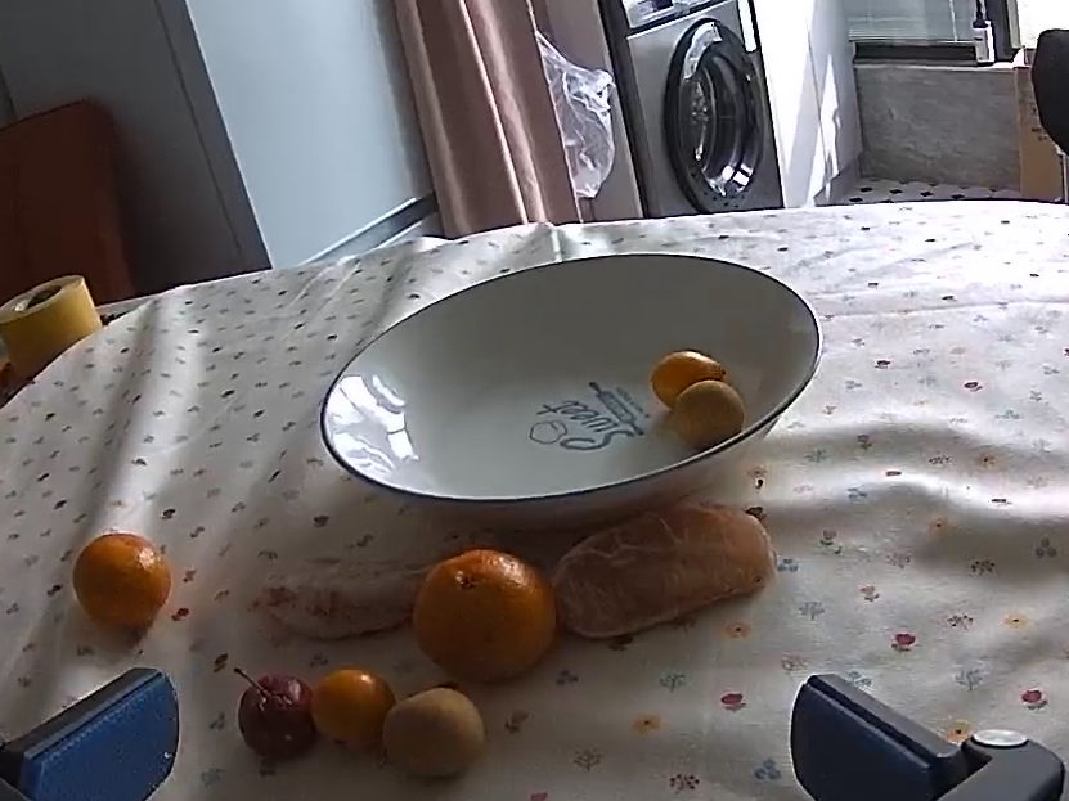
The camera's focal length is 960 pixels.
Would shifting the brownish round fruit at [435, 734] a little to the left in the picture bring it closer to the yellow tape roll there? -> yes
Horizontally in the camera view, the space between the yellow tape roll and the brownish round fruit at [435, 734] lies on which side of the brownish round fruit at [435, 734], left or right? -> left
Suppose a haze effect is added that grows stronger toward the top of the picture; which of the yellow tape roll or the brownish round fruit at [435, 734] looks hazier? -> the yellow tape roll
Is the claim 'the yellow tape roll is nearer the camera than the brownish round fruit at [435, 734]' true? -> no
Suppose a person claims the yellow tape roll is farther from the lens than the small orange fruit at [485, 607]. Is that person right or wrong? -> right
